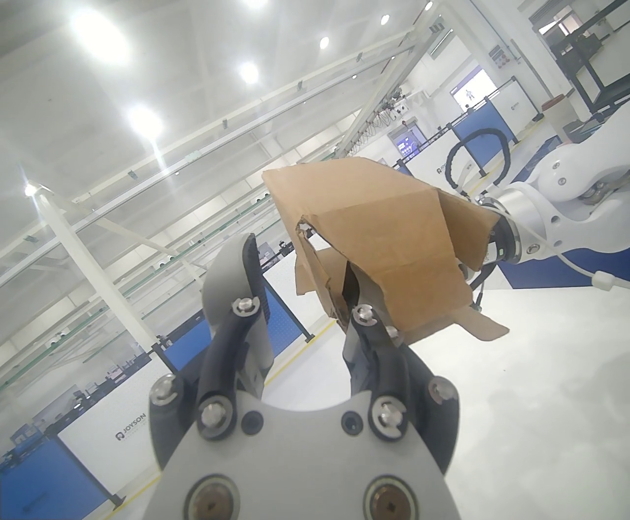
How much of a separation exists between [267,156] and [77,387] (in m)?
6.253

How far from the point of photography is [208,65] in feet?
12.434

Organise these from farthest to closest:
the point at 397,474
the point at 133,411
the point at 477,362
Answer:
the point at 133,411
the point at 477,362
the point at 397,474

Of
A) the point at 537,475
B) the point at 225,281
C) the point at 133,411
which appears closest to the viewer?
the point at 225,281

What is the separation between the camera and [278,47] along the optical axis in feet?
13.785

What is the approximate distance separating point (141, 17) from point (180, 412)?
15.459 ft

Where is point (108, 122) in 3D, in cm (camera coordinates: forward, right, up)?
(361.5, -322.4, 224.1)

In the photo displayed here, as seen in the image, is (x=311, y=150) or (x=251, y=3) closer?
(x=251, y=3)

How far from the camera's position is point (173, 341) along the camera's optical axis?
2.836 m

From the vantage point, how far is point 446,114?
5.830 metres

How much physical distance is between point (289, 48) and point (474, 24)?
12.063 ft

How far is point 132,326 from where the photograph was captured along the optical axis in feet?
9.221

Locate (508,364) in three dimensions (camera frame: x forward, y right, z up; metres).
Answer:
(0.407, 0.368, -0.190)

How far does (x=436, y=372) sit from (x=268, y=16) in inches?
211.96

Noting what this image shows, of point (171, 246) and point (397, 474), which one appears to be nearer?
point (397, 474)

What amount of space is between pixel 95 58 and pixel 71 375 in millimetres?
5194

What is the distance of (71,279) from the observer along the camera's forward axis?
4.531 meters

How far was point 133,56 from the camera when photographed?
3.092 metres

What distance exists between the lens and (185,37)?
10.671 feet

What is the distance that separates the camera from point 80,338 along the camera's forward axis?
432.6 cm

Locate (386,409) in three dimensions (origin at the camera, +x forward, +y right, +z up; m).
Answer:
(0.061, 0.021, -0.040)

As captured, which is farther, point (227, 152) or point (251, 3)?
point (227, 152)

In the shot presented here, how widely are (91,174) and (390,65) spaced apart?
7.203 m
